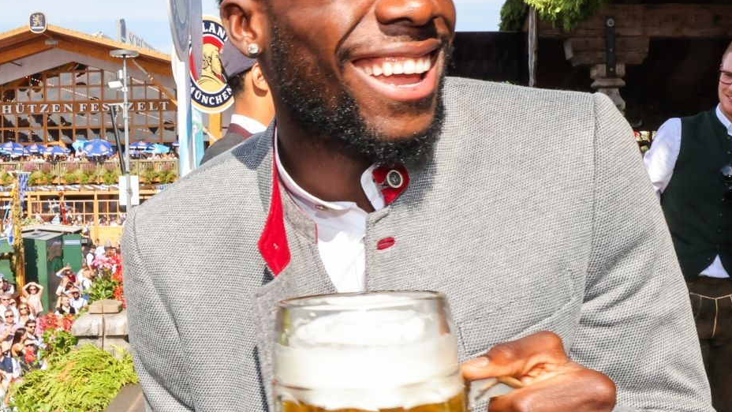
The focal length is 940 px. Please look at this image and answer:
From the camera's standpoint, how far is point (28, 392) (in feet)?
17.4

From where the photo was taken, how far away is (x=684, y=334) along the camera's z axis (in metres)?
1.02

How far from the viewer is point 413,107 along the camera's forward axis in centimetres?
103

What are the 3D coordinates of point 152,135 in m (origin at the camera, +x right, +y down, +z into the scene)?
(-9.57, -3.15, 41.71)

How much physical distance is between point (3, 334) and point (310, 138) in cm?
1181

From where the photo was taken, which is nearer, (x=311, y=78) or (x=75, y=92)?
(x=311, y=78)

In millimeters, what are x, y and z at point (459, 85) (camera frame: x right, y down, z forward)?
(117, -151, 1182)

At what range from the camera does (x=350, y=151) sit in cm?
111

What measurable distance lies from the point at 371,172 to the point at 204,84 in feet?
16.3

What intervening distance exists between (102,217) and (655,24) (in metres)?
29.1

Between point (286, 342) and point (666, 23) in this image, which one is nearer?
point (286, 342)

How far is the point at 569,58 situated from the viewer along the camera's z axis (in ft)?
23.5

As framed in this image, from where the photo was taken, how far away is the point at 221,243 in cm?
115

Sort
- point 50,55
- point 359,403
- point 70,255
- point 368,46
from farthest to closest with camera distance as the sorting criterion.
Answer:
point 50,55, point 70,255, point 368,46, point 359,403

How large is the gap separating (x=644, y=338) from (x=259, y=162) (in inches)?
21.2

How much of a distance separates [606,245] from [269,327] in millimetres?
404

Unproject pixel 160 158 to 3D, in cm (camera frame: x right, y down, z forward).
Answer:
(-794, -184, 3592)

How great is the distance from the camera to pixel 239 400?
1081 millimetres

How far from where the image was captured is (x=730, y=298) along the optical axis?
3.41 m

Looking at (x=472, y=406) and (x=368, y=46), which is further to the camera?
(x=368, y=46)

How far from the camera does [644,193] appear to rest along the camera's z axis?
1.06m

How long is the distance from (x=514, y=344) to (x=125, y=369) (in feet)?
16.5

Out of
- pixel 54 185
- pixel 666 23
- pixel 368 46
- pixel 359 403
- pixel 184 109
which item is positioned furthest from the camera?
pixel 54 185
